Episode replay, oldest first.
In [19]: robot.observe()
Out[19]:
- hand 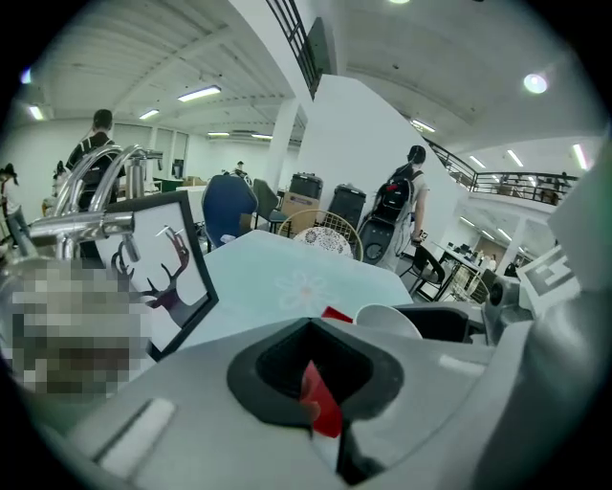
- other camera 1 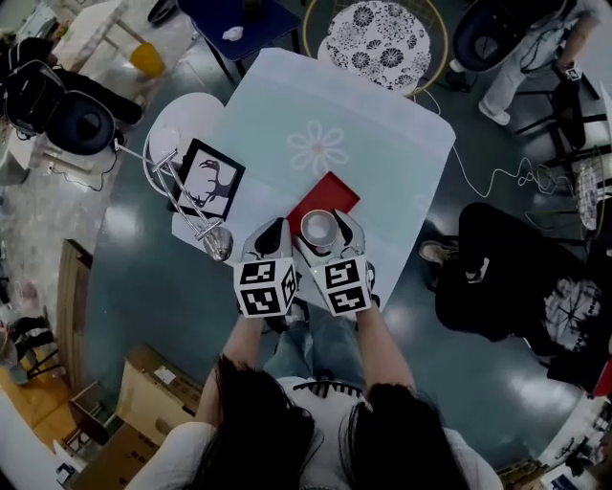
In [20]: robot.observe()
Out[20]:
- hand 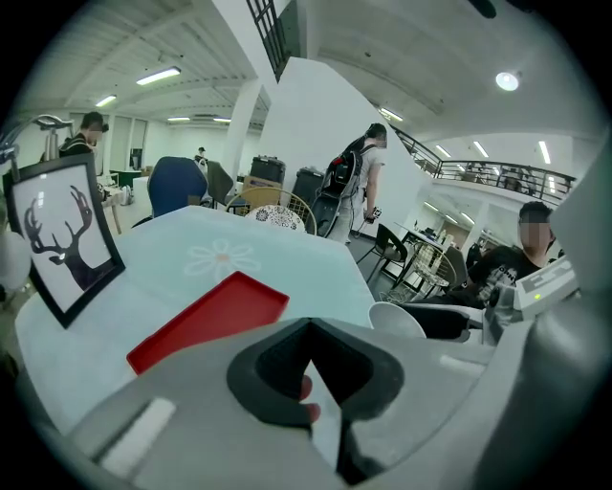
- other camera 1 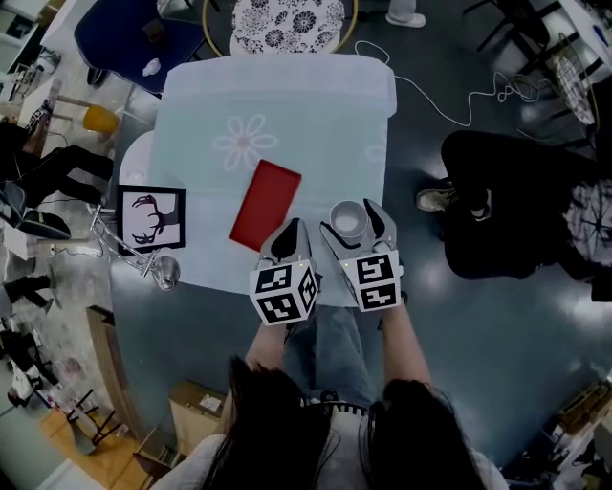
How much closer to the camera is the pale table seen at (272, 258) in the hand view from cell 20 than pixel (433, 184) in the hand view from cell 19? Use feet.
6.7
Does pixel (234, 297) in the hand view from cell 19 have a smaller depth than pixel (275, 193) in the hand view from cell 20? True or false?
True.
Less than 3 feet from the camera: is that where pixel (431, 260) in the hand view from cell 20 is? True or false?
False.
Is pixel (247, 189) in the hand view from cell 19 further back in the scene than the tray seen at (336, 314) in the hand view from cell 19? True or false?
True.
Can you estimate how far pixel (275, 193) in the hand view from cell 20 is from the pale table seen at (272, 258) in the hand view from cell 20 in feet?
6.8
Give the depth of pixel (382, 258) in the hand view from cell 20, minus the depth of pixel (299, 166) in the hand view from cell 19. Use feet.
-4.1
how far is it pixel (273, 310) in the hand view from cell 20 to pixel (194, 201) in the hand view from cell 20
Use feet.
3.2
